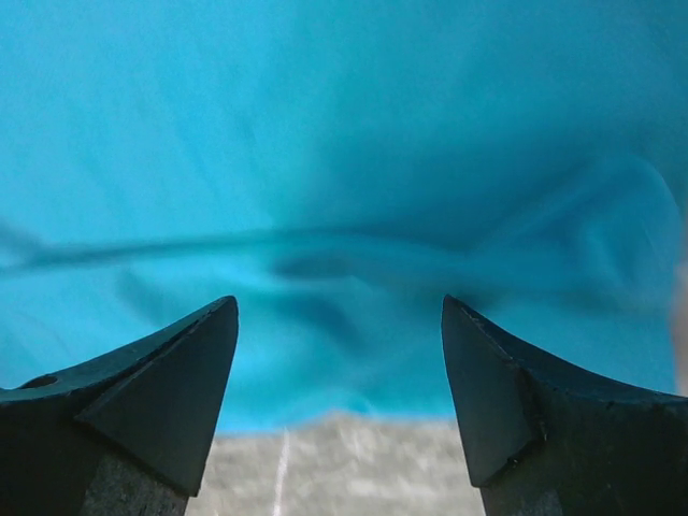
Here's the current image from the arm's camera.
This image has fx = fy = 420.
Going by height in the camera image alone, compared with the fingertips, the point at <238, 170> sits higher.
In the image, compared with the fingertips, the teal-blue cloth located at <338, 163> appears higher.
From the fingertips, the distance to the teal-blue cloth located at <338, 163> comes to 5.3 cm.
